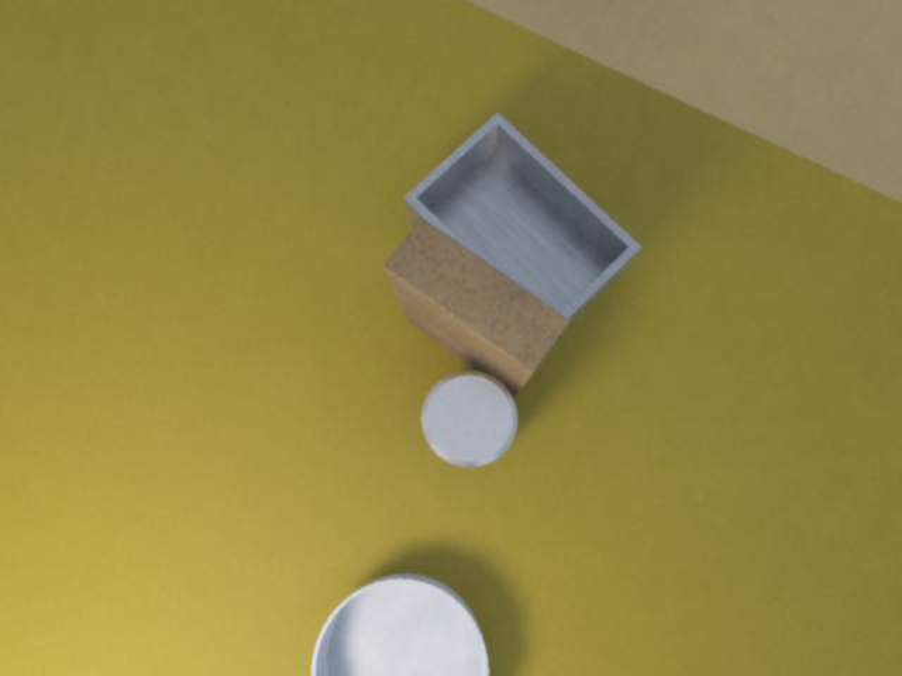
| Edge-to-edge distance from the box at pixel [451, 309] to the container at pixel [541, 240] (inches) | 0.3 inches |
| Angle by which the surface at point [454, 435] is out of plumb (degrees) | 90° |
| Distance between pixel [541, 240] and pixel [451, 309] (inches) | 9.0 inches |
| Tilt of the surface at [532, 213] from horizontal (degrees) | 0° |
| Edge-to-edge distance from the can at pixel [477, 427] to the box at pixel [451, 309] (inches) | 0.3 inches |
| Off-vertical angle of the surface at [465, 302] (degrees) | 90° |
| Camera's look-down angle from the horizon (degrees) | 80° |
